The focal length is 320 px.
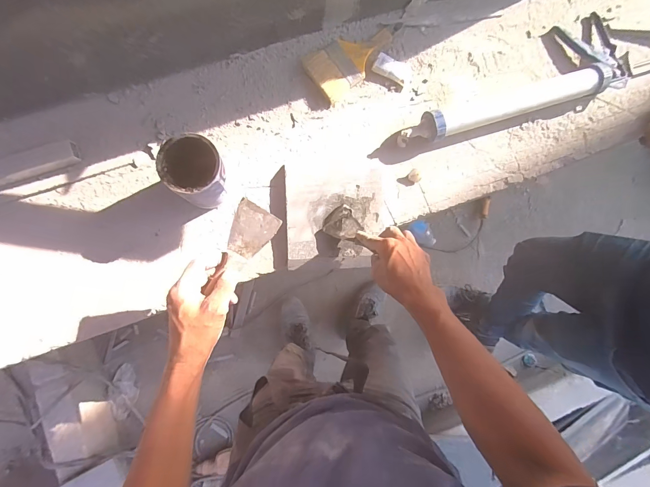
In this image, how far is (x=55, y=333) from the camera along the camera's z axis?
60.6 cm

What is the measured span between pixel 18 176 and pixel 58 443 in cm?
99.4

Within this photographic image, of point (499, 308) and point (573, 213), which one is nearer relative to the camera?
point (499, 308)

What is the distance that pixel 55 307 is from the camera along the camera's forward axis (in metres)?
0.608

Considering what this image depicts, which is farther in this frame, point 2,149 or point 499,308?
point 499,308

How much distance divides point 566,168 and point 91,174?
1821 mm

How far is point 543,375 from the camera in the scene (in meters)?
1.318

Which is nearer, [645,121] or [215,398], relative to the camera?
[645,121]

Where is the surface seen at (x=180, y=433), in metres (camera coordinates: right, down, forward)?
(-0.162, 0.213, 0.361)

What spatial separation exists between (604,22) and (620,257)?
55.6 cm

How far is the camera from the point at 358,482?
26.1 centimetres

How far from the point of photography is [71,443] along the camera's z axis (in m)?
1.108

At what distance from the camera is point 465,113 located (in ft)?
2.294

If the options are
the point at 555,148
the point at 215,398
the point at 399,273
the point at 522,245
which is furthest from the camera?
the point at 215,398

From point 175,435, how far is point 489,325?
3.517 ft

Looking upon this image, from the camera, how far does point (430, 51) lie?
71.5 centimetres

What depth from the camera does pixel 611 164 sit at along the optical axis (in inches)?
58.84

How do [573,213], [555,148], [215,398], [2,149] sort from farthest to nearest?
1. [573,213]
2. [215,398]
3. [555,148]
4. [2,149]

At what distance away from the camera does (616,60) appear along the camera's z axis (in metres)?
0.723

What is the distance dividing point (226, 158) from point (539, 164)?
0.676 metres

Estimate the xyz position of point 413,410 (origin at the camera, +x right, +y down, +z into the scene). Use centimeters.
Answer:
(16.1, 30.5, 58.9)

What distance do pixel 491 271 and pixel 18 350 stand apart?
61.99 inches

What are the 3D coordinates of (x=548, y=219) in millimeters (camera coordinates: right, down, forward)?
(1065, -113, 1535)
